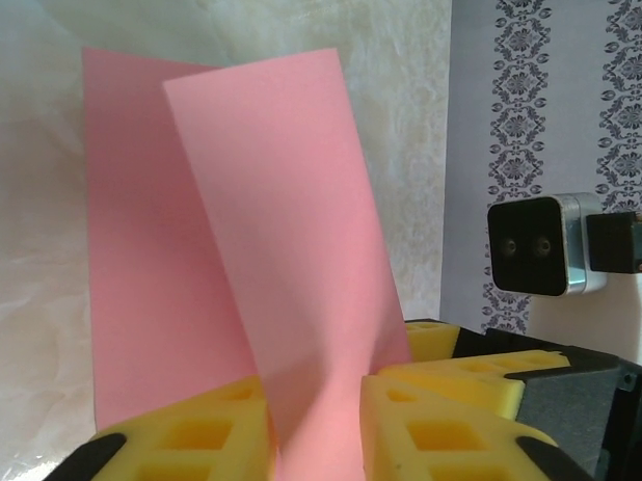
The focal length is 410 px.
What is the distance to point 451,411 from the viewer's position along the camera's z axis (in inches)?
2.82

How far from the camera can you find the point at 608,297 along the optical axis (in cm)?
15.4

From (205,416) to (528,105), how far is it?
63.8 centimetres

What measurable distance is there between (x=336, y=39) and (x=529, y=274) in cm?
20.1

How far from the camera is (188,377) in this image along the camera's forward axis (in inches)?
6.56

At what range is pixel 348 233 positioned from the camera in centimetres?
10.4

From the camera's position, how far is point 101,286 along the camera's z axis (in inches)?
5.61

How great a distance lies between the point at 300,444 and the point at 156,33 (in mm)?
155

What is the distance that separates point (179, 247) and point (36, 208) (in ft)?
0.17

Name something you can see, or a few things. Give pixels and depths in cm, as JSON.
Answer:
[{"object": "sheet", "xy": [273, 231], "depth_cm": 9.0}]

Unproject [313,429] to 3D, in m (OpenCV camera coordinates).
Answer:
(-0.002, 0.042, 0.090)

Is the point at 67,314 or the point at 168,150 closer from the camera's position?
the point at 67,314

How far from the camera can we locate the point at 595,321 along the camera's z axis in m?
0.16

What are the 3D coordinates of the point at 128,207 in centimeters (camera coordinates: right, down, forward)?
(-7.0, -1.2, 14.8)

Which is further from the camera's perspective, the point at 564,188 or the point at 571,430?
the point at 564,188

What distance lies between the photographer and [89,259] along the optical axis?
0.14m

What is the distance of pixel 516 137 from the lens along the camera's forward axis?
23.16 inches

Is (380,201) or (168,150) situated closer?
(168,150)
